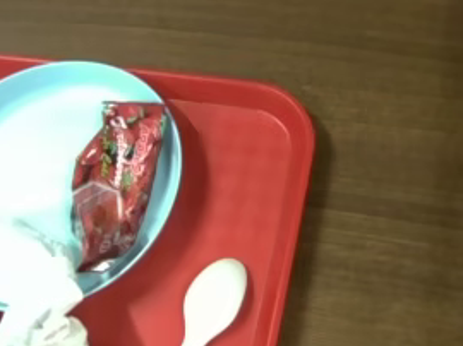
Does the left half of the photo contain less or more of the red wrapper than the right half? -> more
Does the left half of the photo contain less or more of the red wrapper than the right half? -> more
